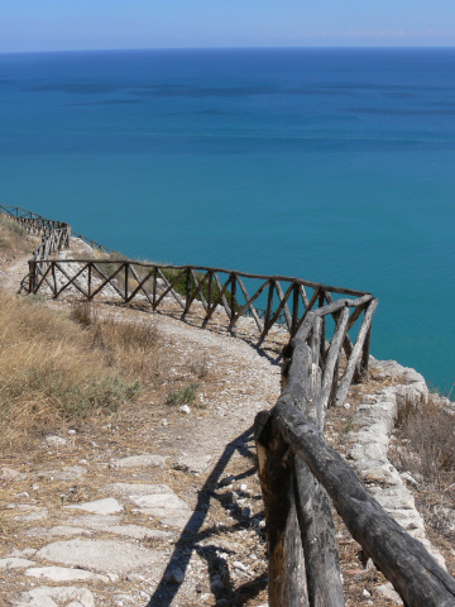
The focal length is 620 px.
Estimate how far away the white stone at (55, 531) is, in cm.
360.5
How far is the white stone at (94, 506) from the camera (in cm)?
403.5
